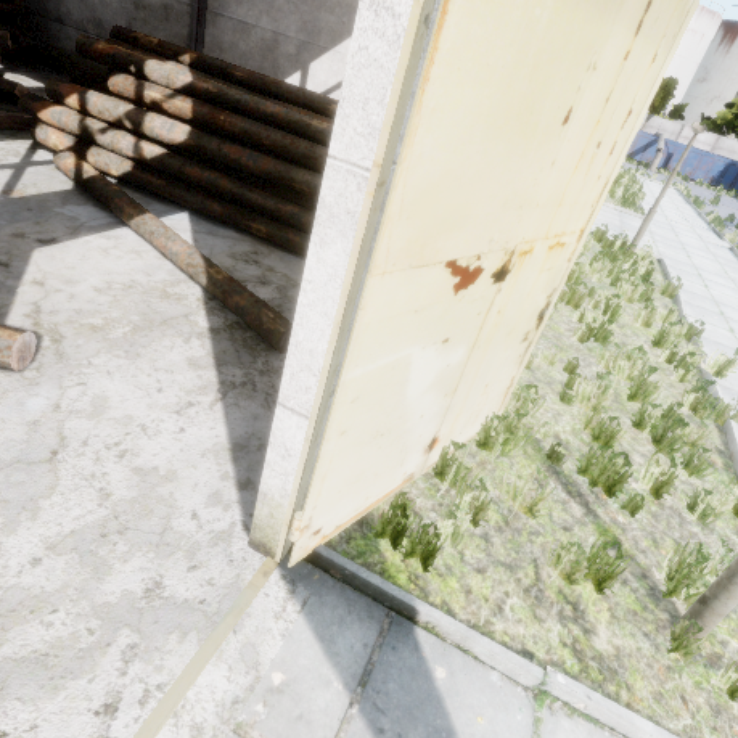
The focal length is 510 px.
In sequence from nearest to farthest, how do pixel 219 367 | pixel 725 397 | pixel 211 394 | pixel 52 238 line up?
pixel 211 394 → pixel 219 367 → pixel 52 238 → pixel 725 397

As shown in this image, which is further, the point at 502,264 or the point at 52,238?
the point at 52,238

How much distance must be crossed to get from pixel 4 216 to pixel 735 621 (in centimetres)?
844

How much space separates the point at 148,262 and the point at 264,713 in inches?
197

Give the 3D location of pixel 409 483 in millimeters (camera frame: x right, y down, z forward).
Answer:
(328, 903, 4201)

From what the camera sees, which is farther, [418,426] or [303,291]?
[418,426]

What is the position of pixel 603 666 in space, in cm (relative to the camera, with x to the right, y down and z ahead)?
(154, 193, 346)

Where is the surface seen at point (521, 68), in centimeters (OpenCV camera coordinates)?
(69, -135, 220)

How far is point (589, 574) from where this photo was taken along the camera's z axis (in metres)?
3.99

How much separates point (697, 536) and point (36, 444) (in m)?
5.49

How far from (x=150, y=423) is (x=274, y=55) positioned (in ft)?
33.4

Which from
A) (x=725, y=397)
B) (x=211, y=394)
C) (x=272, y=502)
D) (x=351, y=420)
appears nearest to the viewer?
(x=351, y=420)

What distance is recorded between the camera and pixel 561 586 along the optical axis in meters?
3.90

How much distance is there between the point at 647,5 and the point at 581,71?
665 mm

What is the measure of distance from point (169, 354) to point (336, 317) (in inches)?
117

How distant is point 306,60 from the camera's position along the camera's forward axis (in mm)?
10823

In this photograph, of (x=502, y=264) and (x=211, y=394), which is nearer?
(x=502, y=264)

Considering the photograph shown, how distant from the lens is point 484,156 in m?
2.38

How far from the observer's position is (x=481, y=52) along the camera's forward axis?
1.94 metres

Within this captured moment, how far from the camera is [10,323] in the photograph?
464 centimetres

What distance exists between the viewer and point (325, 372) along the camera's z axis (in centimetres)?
256

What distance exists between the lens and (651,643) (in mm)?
3688

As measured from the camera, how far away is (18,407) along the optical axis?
3898 millimetres
